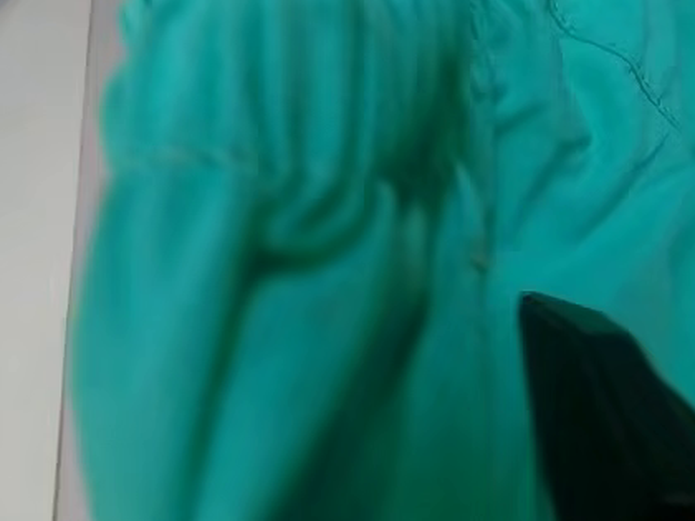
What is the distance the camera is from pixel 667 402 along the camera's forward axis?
0.223 feet

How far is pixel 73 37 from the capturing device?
499mm

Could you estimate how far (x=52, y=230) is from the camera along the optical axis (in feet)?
1.214

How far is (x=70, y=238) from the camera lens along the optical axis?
1.175 feet

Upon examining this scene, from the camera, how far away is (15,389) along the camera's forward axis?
31.1cm

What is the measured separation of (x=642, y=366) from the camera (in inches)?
2.83

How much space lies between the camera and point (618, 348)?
0.074 meters

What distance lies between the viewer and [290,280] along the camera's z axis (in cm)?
6.8
